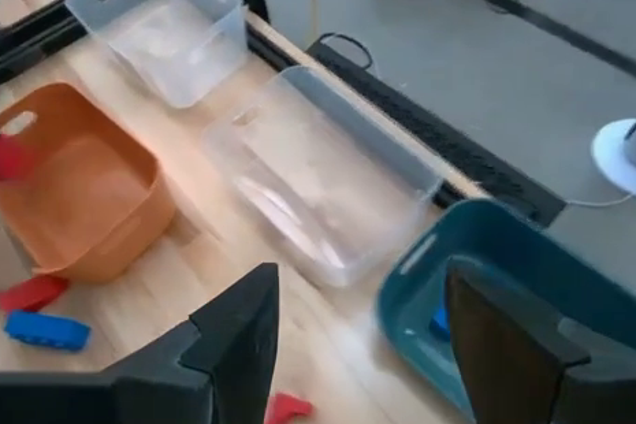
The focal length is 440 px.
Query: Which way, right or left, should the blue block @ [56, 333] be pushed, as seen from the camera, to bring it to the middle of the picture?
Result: Right.
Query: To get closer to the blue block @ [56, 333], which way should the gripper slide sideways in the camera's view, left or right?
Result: Left.
